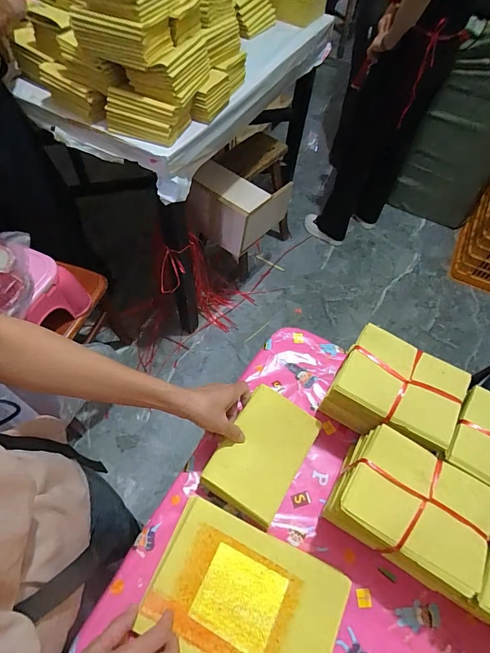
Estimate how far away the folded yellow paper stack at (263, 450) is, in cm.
54.8
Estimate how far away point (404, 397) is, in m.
0.499
